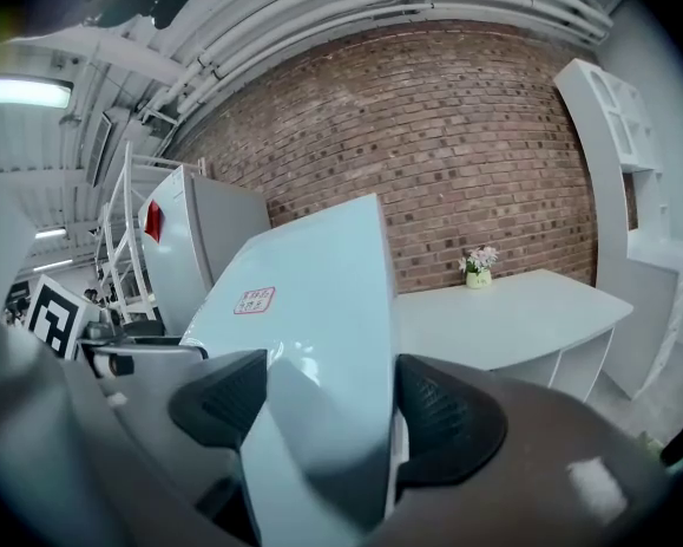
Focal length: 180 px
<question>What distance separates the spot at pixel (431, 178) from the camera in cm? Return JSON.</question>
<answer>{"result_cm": 78.7}</answer>
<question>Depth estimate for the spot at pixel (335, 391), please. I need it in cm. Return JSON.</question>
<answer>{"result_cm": 7.9}</answer>
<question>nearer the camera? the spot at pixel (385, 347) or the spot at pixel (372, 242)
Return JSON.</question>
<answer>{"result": "spot at pixel (385, 347)"}</answer>
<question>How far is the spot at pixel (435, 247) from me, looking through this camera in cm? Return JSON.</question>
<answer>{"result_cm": 86.1}</answer>
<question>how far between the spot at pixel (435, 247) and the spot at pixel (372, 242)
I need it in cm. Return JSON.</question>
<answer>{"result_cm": 87.7}</answer>
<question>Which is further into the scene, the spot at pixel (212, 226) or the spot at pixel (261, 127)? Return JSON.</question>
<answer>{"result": "spot at pixel (261, 127)"}</answer>
